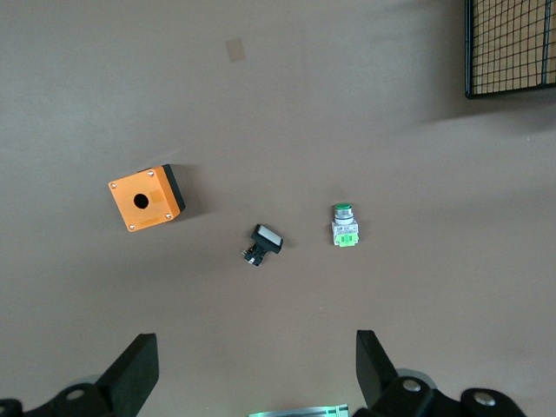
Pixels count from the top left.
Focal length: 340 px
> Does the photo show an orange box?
yes
